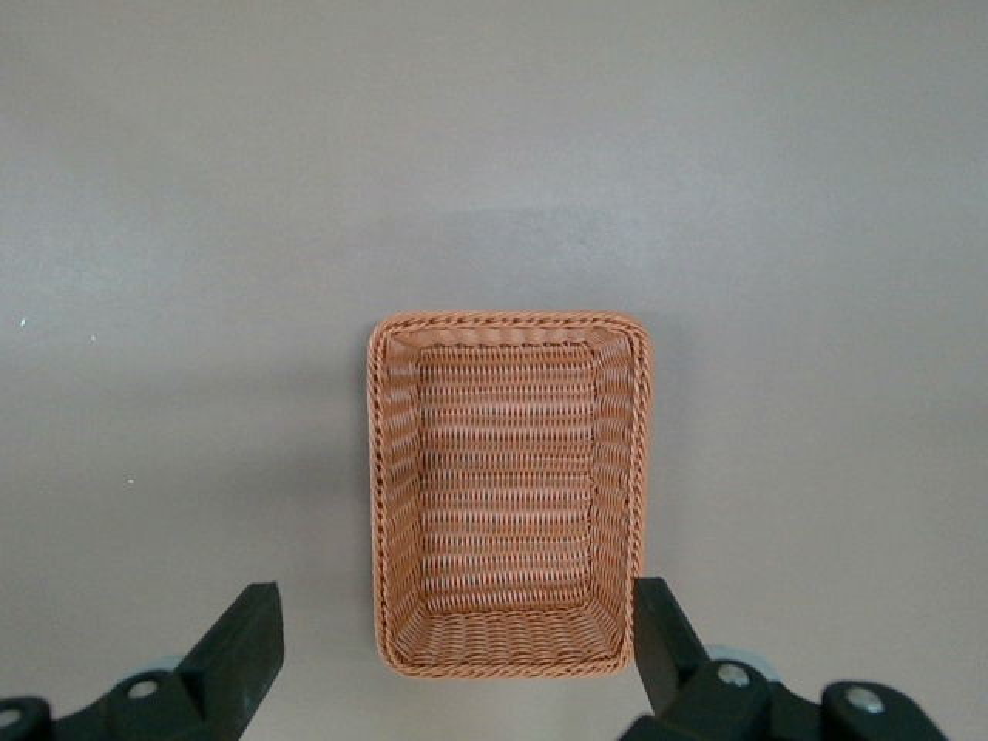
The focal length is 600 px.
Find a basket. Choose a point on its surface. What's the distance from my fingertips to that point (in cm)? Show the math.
Where the fingertips would meet: at (458, 590), depth ≈ 16.4 cm
Basket: at (510, 417), depth ≈ 58.1 cm
Ahead = object depth - fingertip depth = 58.1 - 16.4 = 41.7 cm
Right of the fingertips ≈ 2.3 cm
Down from the fingertips ≈ -1.6 cm
Total distance = √(ahead² + right² + down²) = √(41.7² + 2.3² + (-1.6)²) = 41.8 cm
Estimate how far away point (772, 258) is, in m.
0.560
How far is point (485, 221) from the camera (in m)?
0.556
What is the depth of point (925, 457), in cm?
58.8
